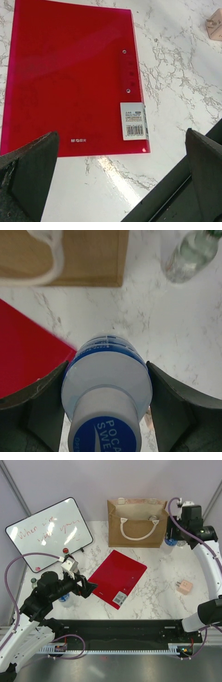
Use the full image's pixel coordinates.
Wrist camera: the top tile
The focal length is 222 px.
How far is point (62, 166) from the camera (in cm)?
34.9
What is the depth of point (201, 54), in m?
0.535
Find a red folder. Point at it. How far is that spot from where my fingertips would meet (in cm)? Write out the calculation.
Where the fingertips would meet: pixel (120, 136), depth ~ 14.9 cm
Red folder: pixel (72, 73), depth ~ 40.6 cm
Forward = object depth - fingertip depth = 40.6 - 14.9 = 25.7 cm
Right of the fingertips ~ -9.2 cm
Down from the fingertips ~ -8.2 cm
Straight-line distance = sqrt(forward**2 + right**2 + down**2) = sqrt(25.7**2 + (-9.2)**2 + (-8.2)**2) = 28.5 cm
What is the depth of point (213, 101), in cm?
49.5
